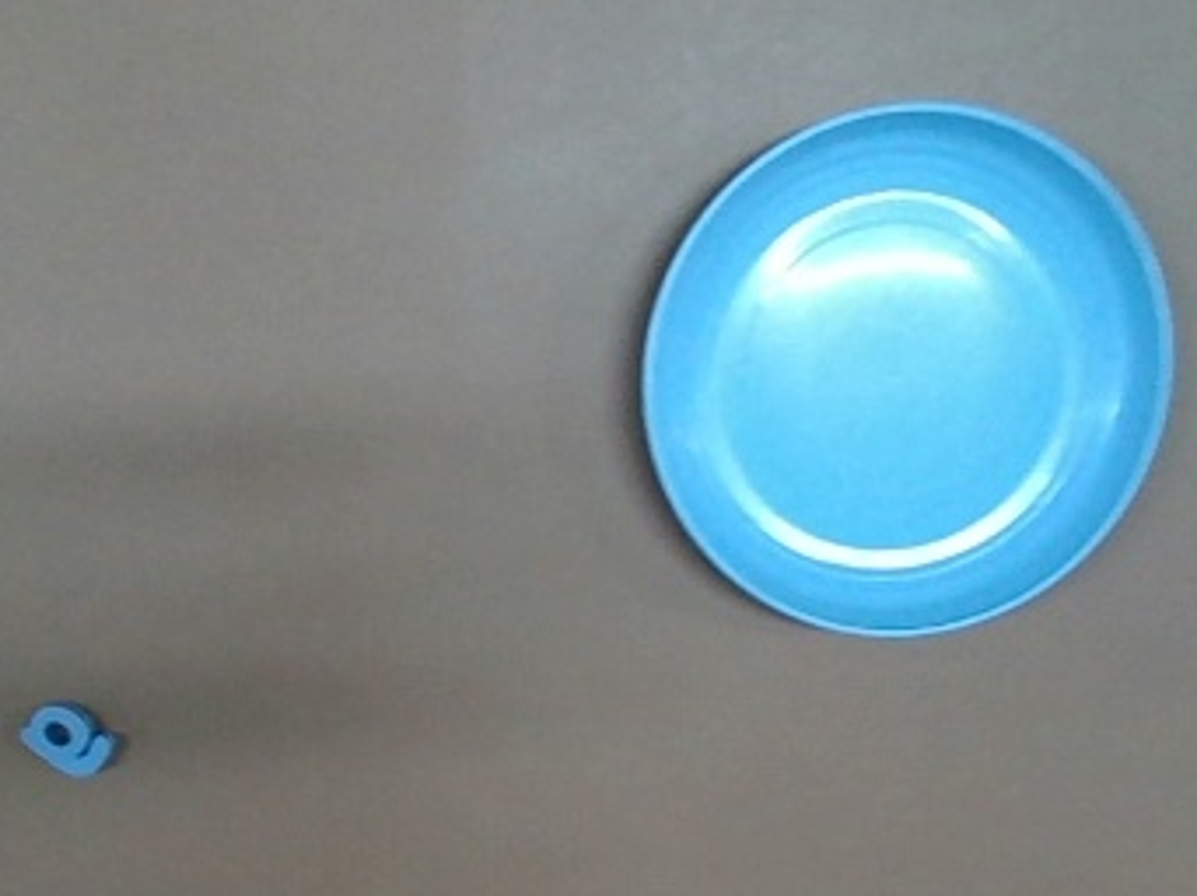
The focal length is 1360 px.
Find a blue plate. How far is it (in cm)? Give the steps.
Pixel: (911, 327)
Edge pixels: (645, 371), (1170, 371)
Size in the image = 1170 - 645 = 525 px
Actual size ≈ 19.7 cm
Distance = focal length · actual size / size in the image = 1360 · 19.7 / 525 = 51.0 cm
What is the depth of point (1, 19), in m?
0.486
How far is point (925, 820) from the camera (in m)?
0.568
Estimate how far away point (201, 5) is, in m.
0.487
